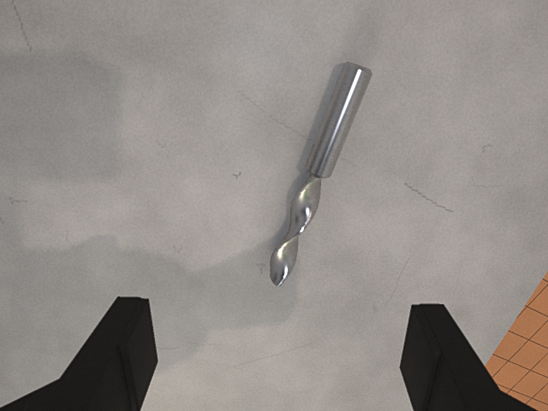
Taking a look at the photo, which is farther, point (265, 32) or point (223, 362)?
point (223, 362)

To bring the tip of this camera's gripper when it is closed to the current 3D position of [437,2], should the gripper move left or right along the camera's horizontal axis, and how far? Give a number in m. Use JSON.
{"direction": "right", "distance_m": 0.053}

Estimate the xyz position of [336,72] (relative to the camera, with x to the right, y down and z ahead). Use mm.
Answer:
(22, -46, 143)

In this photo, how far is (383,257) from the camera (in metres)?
0.176

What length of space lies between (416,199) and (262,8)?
0.092 meters

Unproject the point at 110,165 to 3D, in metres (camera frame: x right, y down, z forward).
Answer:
(-0.061, -0.015, 0.153)

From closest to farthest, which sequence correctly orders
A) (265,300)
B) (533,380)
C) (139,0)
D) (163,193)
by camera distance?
(139,0)
(163,193)
(265,300)
(533,380)

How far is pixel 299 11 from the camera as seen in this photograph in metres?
0.134

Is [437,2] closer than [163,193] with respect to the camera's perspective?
Yes

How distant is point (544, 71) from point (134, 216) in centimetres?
16.0

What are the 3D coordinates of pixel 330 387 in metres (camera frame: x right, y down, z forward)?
(0.028, 0.091, 0.206)

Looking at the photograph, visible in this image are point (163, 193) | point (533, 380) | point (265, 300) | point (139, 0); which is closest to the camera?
point (139, 0)

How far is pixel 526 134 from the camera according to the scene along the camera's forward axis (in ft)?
0.511

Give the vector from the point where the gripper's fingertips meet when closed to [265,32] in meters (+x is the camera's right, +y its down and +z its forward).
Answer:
(-0.004, -0.089, 0.033)

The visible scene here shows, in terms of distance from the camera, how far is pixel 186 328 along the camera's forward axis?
186 millimetres

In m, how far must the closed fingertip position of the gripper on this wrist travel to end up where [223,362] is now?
0.105

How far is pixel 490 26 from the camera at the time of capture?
13.9 cm

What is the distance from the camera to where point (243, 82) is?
0.143 metres

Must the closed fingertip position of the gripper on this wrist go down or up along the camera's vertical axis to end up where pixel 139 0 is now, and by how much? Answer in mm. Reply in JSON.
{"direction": "up", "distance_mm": 97}

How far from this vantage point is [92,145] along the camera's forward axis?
14.9 cm

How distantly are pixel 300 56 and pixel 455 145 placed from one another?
6.8 cm

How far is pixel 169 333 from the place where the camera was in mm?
187

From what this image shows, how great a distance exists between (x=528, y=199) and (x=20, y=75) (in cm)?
19.5

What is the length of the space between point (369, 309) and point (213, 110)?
0.365 feet

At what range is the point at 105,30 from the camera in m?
0.134
